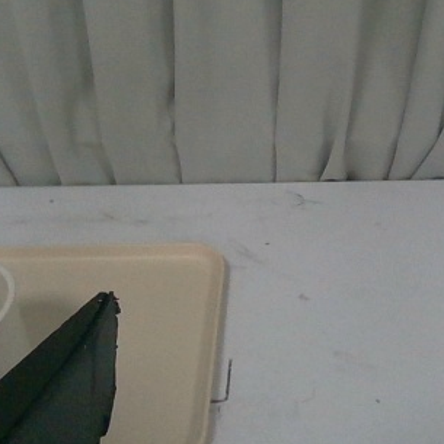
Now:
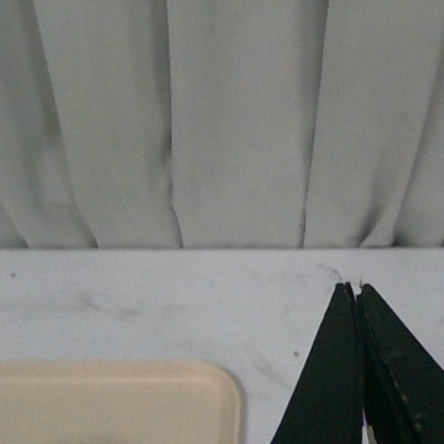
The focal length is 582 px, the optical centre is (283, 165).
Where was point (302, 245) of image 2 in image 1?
[274, 178]
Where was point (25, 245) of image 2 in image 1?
[59, 182]
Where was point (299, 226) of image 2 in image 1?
[271, 159]
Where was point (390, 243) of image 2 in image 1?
[344, 178]
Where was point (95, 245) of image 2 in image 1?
[113, 181]
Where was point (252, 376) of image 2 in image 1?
[234, 257]
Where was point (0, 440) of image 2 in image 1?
[52, 293]
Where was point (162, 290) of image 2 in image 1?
[167, 208]
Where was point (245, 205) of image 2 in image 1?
[229, 143]
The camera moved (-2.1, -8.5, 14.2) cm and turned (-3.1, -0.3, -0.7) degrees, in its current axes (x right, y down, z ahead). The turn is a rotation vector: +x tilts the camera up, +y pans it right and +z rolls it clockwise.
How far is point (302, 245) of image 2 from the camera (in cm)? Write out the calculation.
Match in image 1: (274, 178)
Lens distortion: small
With the camera's turn undone = (274, 178) rotated by (3.1, 0.3, 0.7) degrees = (277, 146)
Disparity in y = 146 - 245 = -99 px
Pixels from centre = 146 - 165 = -19 px
Depth = (focal length * move down - pixels from centre * move ahead) / disparity = (582 * (-8.5) - (-19) * 14.2) / (-99) = (-4947 - (-269.8)) / (-99) = -4677.2 / (-99) = 47.2 cm
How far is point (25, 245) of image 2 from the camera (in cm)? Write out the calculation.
Match in image 1: (59, 182)
Lens distortion: small
With the camera's turn undone = (59, 182) rotated by (3.1, 0.3, 0.7) degrees = (62, 148)
Disparity in y = 148 - 245 = -97 px
Pixels from centre = 148 - 165 = -17 px
Depth = (focal length * move down - pixels from centre * move ahead) / disparity = (582 * (-8.5) - (-17) * 14.2) / (-97) = (-4947 - (-241.4)) / (-97) = -4705.6 / (-97) = 48.5 cm
